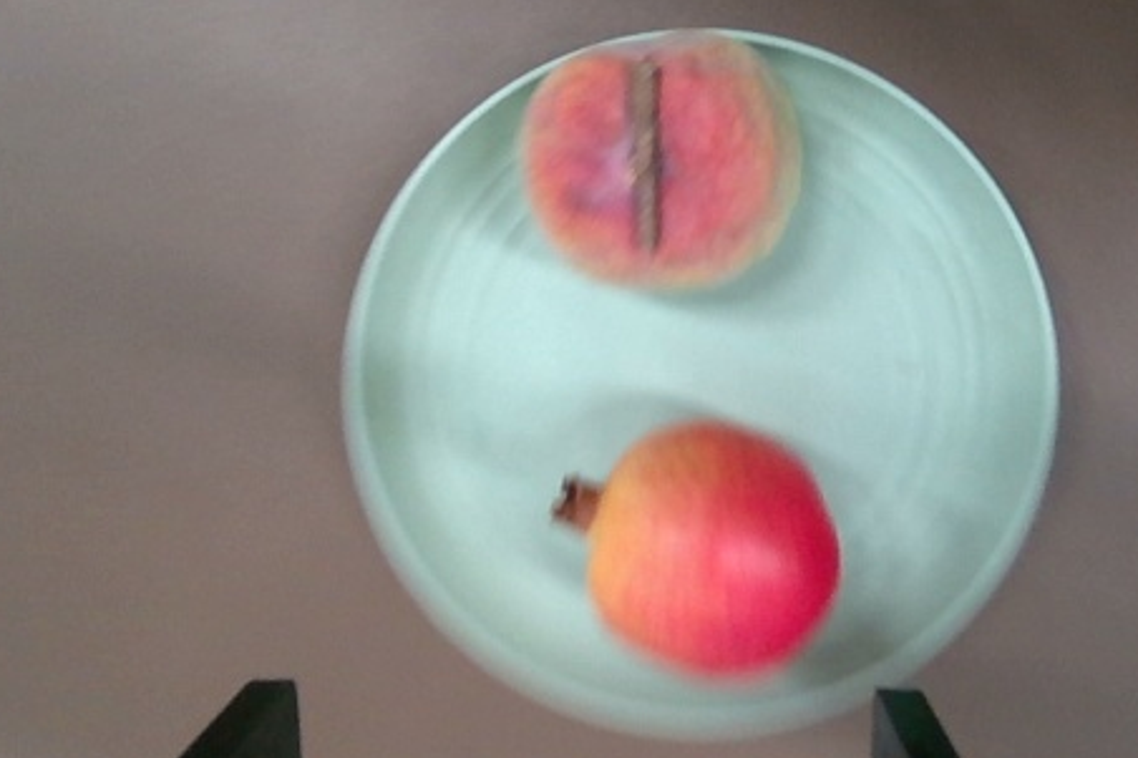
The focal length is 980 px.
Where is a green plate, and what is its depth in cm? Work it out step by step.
Position in the image: (884, 343)
Edges: (351, 450), (1051, 332)
Size in pixels = √((1051 - 351)² + (450 - 332)²) = 710 px
True size ≈ 23.0 cm
Distance = focal length × true size / size in pixels = 980 × 23.0 / 710 = 31.7 cm
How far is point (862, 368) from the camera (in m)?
0.327
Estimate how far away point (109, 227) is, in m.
0.340
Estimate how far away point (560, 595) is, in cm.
33.9
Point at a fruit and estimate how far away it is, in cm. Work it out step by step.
Position in the image: (660, 149)
Edges: (528, 184), (799, 142)
Size in pixels = √((799 - 528)² + (184 - 142)²) = 274 px
True size ≈ 7.4 cm
Distance = focal length × true size / size in pixels = 980 × 7.4 / 274 = 26.5 cm
